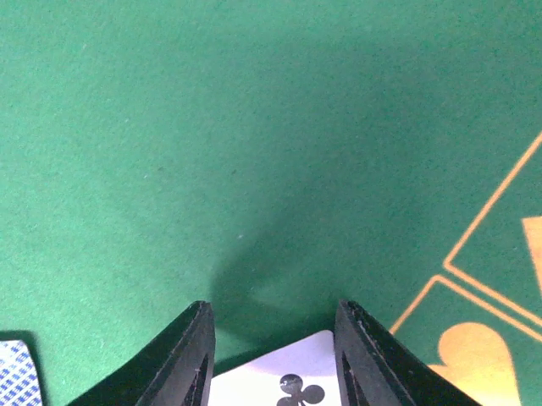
The camera is separated from the point at x=216, y=210 by 3.7 inches.
The camera sees the point at x=309, y=338 at a depth of 3.8 inches.
Measured from the camera, the point at x=271, y=132 is 3.5 inches away.
